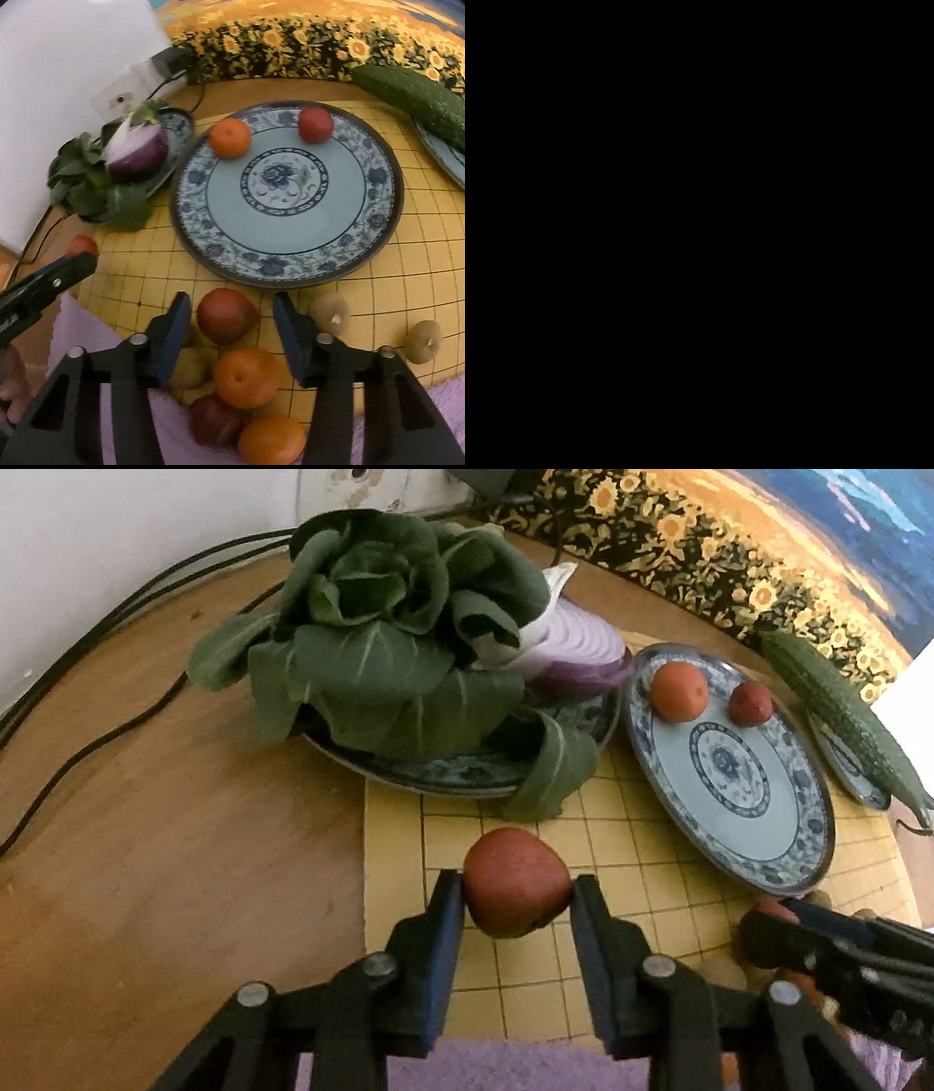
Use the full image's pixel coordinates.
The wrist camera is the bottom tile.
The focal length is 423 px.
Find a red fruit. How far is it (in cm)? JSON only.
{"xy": [517, 881], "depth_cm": 10.7}
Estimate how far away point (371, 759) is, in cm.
14.6
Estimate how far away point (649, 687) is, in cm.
23.6
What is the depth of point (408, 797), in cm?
16.3
